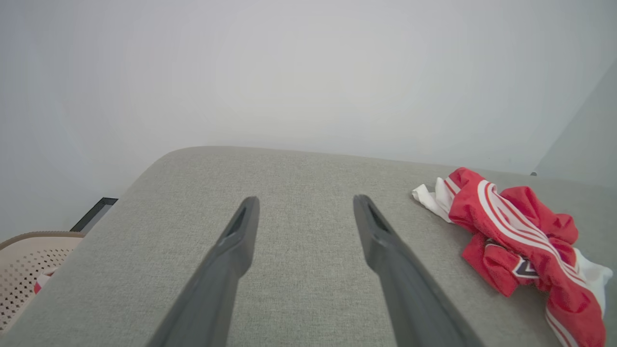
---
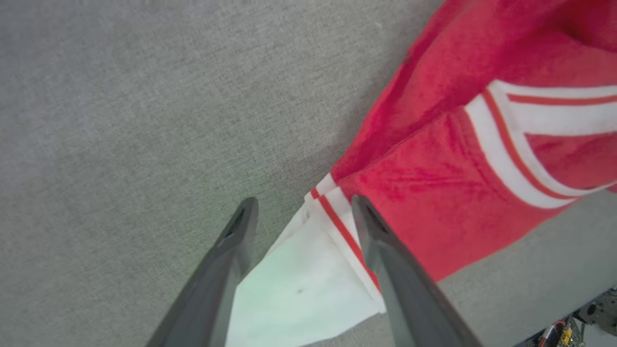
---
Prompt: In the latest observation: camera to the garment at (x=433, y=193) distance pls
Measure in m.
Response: 0.121 metres, roughly.

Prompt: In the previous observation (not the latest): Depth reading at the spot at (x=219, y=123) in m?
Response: That's 0.569 metres.

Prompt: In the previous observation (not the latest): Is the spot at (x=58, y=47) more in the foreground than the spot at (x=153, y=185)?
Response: no

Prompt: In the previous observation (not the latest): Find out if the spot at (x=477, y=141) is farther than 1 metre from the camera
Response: no

